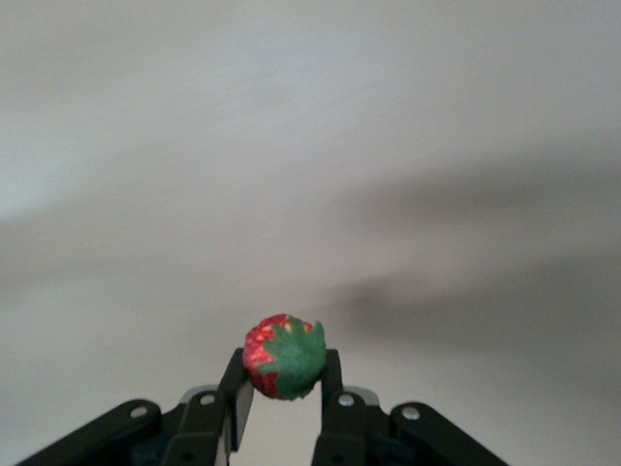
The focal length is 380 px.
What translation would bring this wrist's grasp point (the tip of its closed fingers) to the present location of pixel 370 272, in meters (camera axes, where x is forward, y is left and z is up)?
(0.052, -0.044, 0.038)

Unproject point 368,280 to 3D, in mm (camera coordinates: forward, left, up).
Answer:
(217, -32, -26)

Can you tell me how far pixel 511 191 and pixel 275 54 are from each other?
0.467ft

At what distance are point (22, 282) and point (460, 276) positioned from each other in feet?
0.979

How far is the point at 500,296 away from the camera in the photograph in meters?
0.203

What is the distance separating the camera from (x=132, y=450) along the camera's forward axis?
0.330ft

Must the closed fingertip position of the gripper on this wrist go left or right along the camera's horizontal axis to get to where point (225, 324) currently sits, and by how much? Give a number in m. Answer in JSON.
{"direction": "left", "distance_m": 0.046}

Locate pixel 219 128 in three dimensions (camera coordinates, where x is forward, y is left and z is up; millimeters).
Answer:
(214, 53, 60)

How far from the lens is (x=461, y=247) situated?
0.202 m

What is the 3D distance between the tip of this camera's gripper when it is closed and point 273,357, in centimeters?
3.3

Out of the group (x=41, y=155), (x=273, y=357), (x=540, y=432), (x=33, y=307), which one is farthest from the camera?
(x=33, y=307)

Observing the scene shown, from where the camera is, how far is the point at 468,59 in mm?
181

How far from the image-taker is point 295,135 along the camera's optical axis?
20.6 cm

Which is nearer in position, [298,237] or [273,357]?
[273,357]

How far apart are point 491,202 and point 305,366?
0.129m

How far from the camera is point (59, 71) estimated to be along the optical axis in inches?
8.89

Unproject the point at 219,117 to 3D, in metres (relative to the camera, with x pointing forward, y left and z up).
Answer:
(0.213, 0.053, 0.066)

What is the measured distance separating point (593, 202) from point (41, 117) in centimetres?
32.1

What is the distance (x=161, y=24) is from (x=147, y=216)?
0.111m

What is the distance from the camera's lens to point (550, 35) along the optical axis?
17.2 centimetres

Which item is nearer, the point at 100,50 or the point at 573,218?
the point at 573,218

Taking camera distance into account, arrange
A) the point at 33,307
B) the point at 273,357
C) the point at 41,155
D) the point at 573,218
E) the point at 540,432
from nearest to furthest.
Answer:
the point at 273,357 → the point at 573,218 → the point at 540,432 → the point at 41,155 → the point at 33,307

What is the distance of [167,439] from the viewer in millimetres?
106

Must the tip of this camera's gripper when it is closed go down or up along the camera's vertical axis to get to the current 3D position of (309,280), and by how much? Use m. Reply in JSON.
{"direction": "up", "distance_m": 0.033}

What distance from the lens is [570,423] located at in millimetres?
210
